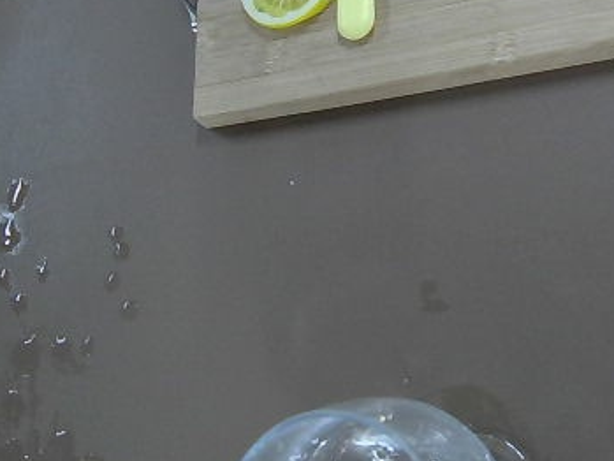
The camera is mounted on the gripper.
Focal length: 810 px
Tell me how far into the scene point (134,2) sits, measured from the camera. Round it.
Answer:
~22 inches.
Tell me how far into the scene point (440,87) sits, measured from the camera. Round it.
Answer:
~17 inches.
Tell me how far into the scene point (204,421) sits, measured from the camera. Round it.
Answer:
~18 inches.
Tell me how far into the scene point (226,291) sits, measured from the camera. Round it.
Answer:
~18 inches.
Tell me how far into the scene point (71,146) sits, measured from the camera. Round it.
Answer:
~21 inches.
